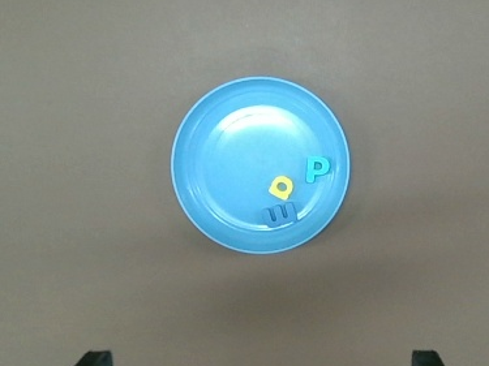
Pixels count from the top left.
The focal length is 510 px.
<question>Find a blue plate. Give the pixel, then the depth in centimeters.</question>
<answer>column 221, row 154, 57.5 cm</answer>
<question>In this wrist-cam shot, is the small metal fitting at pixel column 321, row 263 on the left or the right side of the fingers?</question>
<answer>No small metal fitting visible</answer>
